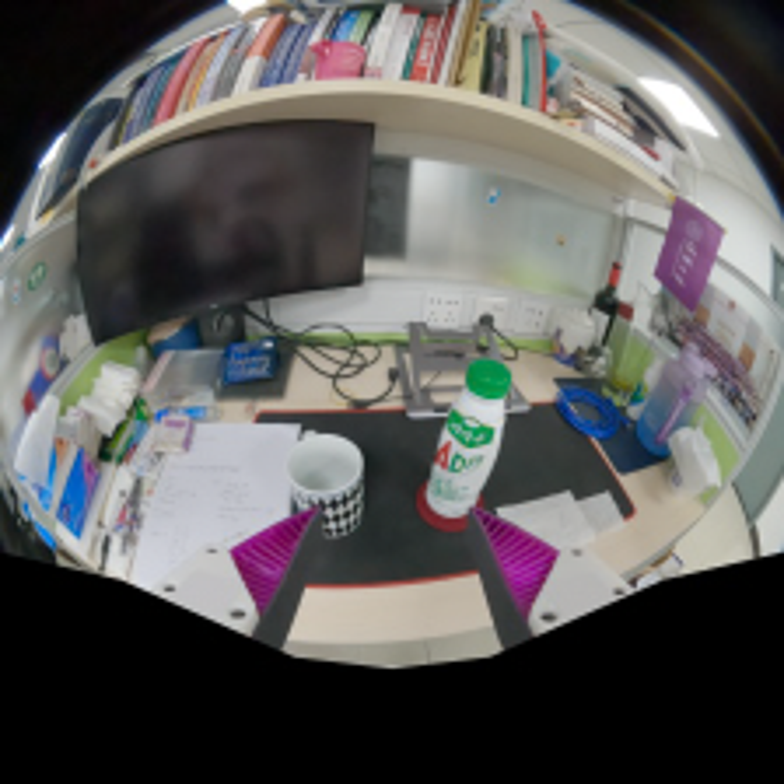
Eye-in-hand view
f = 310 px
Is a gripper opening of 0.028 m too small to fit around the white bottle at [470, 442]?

Yes.

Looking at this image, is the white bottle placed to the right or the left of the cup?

Right.

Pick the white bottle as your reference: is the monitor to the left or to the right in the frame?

Left.

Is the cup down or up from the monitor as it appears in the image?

Down.

